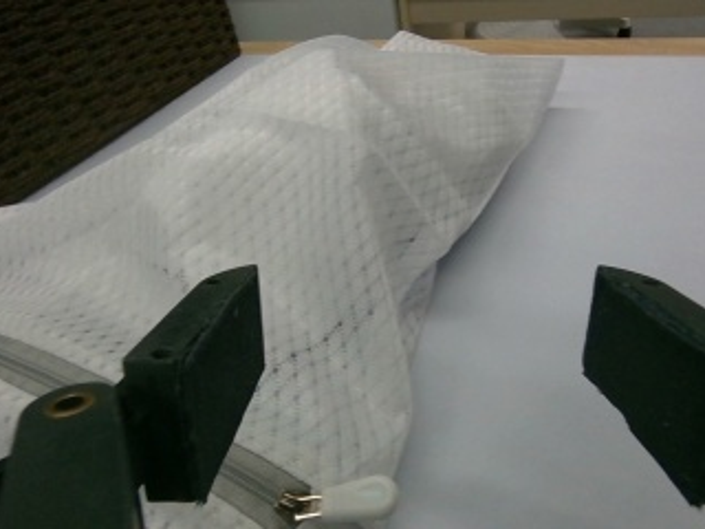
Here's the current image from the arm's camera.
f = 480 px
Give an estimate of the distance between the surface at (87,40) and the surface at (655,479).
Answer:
43.7 centimetres.
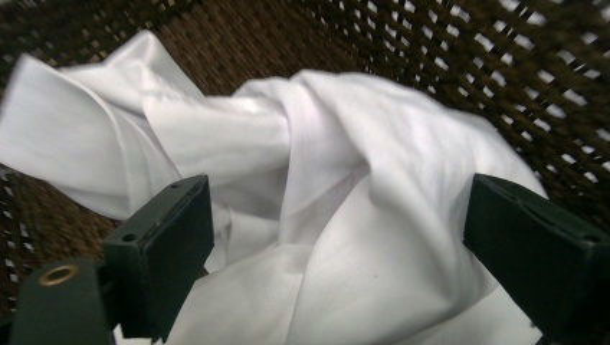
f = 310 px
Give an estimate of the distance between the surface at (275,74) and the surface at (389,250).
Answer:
17.2 centimetres.
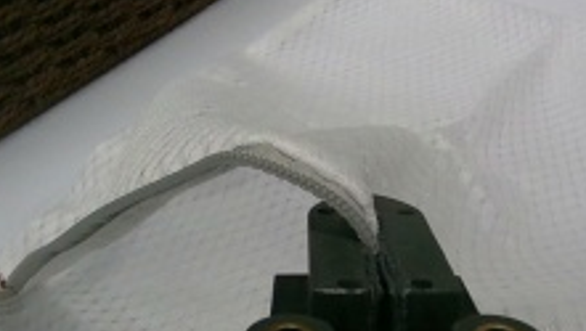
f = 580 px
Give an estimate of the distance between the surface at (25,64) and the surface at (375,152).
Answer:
16.6 centimetres.
